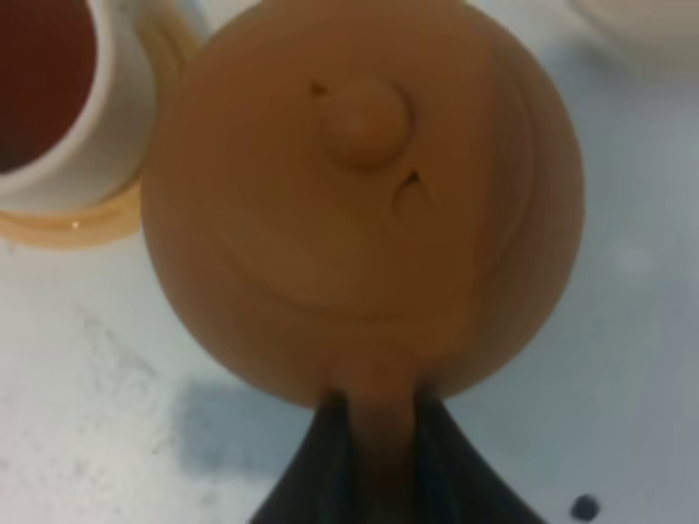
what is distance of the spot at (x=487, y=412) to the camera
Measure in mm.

177 mm

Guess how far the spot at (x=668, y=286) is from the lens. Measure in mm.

180 mm

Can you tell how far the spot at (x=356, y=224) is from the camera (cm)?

13.3 cm

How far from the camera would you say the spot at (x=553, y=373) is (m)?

0.178 m

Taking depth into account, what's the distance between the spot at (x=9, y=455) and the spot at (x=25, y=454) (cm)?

0.4 cm

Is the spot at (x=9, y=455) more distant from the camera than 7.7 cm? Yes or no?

Yes

